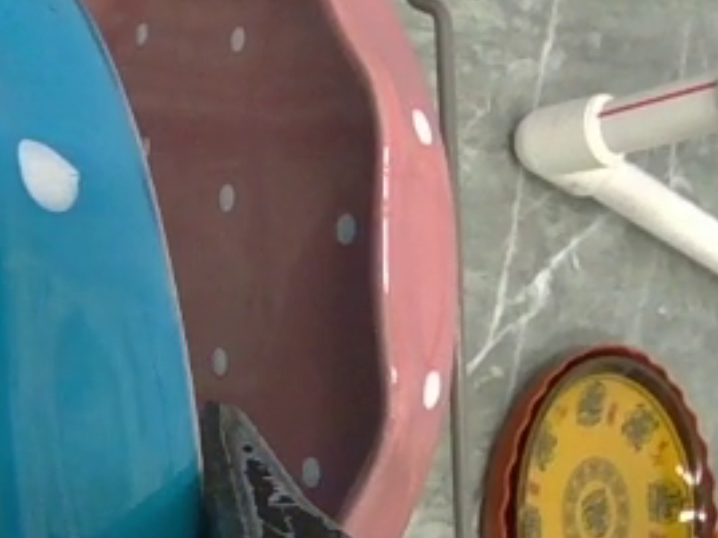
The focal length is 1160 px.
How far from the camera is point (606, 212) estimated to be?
2.083ft

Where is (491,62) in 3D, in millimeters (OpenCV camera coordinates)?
(62, -100, 582)

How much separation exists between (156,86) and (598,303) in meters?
0.380

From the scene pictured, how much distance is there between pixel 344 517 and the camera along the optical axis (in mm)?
194

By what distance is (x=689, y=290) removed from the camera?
681mm

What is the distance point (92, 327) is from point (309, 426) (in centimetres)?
11.9

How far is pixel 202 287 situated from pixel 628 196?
0.376m

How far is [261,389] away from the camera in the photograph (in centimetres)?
24.5

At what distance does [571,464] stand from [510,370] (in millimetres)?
59

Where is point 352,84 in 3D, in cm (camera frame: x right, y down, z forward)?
(-0.2, -3.3, 21.0)

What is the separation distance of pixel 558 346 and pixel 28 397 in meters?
0.510

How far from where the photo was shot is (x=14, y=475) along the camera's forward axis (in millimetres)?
100

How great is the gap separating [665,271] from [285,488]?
22.90 inches

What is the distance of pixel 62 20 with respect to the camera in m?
0.124

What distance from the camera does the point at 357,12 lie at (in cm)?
20.6

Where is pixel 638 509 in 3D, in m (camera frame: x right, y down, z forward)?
(0.140, 0.124, 0.618)

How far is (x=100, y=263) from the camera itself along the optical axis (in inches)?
4.34

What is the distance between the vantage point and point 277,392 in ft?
0.780
